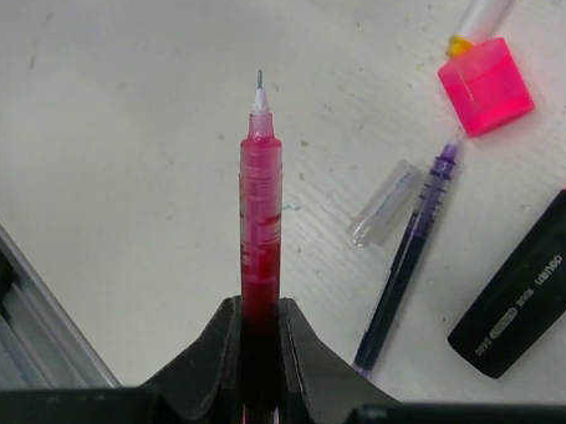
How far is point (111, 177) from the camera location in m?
0.31

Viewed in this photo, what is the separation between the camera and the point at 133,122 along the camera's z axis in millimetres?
298

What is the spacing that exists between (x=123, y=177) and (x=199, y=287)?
88 mm

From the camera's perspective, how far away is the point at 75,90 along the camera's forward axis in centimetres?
32.5

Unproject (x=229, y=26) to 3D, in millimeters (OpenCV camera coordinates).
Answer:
(-29, -100, 266)

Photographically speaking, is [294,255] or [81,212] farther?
[81,212]

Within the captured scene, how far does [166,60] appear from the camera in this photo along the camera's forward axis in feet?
0.94

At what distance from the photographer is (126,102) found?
30.1 cm

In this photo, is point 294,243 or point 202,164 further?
point 202,164

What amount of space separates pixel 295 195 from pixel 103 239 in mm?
139

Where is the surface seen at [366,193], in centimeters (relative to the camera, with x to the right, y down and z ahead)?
(3.8, -0.8, 22.6)

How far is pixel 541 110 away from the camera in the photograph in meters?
0.19

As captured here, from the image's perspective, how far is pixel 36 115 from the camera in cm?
34.4

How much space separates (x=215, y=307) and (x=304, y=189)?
0.08 meters

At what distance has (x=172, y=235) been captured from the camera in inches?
11.00

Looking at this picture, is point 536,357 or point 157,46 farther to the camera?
point 157,46

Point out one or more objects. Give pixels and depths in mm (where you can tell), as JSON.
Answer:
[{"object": "purple pen", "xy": [404, 265], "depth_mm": 209}, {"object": "black highlighter", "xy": [547, 284], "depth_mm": 177}, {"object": "pink cap", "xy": [488, 86], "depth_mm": 190}, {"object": "thin pink pen", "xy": [258, 198], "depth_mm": 109}, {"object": "clear cap", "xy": [386, 203]}]

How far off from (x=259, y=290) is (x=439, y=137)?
0.13 meters
